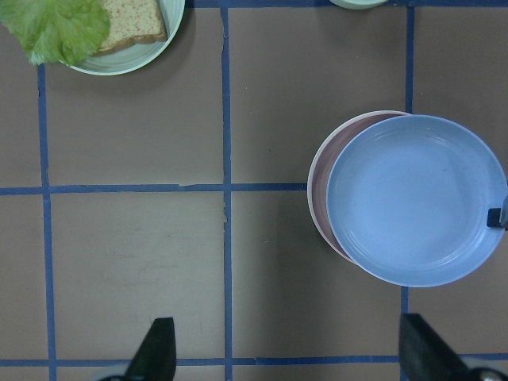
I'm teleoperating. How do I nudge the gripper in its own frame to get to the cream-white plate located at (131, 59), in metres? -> left 0.176, up 0.192, forward 0.336
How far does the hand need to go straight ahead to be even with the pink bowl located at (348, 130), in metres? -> 0.318
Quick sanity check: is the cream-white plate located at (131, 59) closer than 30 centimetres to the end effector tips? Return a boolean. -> false
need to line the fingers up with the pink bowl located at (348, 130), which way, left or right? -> right
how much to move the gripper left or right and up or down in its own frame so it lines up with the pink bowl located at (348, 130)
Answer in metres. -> right 0.101, up 0.100
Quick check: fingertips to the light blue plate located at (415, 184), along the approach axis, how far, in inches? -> 11.7
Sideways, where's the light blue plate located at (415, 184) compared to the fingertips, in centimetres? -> right 18.0
